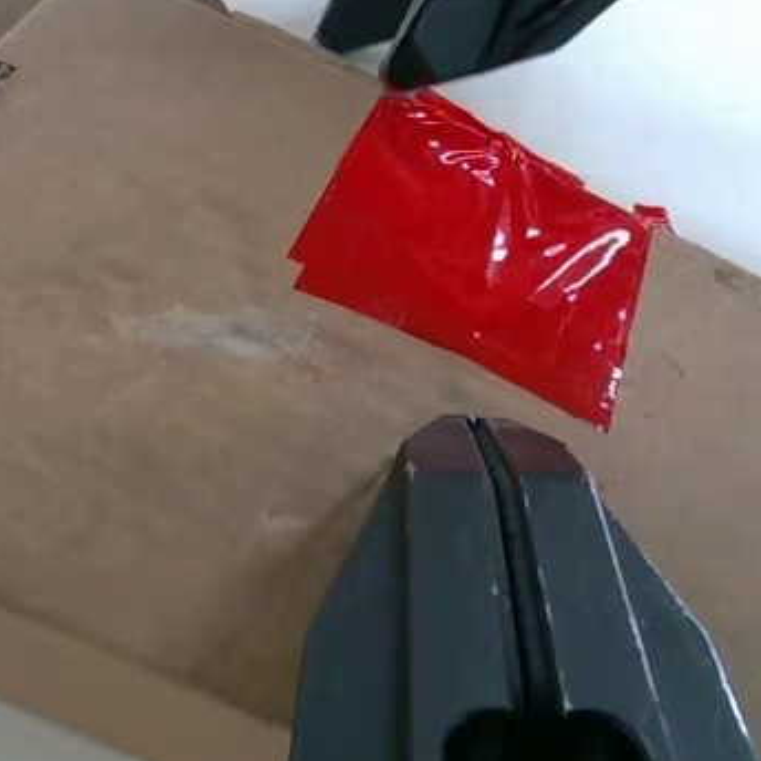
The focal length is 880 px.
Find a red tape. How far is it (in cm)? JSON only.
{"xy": [445, 233], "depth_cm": 12.0}
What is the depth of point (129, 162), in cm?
11.2
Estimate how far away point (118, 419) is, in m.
0.094
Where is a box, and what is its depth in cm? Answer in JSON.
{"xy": [43, 436], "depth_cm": 9.0}
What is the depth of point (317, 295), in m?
0.109
